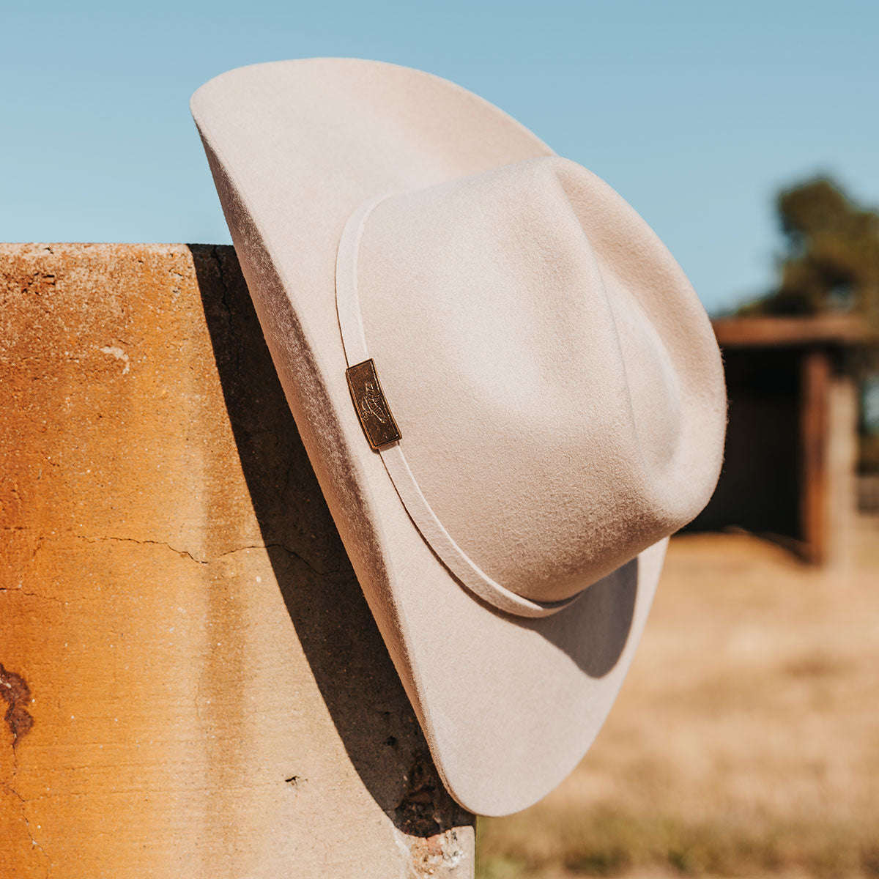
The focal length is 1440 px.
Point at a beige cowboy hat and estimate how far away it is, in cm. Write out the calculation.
Location: (471, 391)
Opposite edges: (350, 58), (592, 734)
Span in the image = √((592 − 350)² + (734 − 58)²) = 718 px
Physical span ≈ 34.6 cm
Distance from the camera = focal length × physical span / span in the image = 1440 × 34.6 / 718 = 69.4 cm
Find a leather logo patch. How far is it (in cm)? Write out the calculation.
Location: (371, 404)
Opposite edges: (357, 364), (386, 444)
Span in the image = √((386 − 357)² + (444 − 364)²) = 85 px
Physical span ≈ 4.0 cm
Distance from the camera = focal length × physical span / span in the image = 1440 × 4.0 / 85 = 67.8 cm
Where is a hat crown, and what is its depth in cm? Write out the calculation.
Location: (542, 371)
Opposite edges: (461, 181), (623, 561)
Span in the image = √((623 − 461)² + (561 − 181)²) = 413 px
Physical span ≈ 19.7 cm
Distance from the camera = focal length × physical span / span in the image = 1440 × 19.7 / 413 = 68.7 cm
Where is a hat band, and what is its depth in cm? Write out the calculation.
Location: (392, 439)
Opposite edges: (343, 231), (505, 611)
Span in the image = √((505 − 343)² + (611 − 231)²) = 413 px
Physical span ≈ 19.7 cm
Distance from the camera = focal length × physical span / span in the image = 1440 × 19.7 / 413 = 68.7 cm
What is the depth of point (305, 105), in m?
0.770
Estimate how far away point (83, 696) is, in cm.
73.7
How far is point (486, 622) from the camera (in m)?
0.724
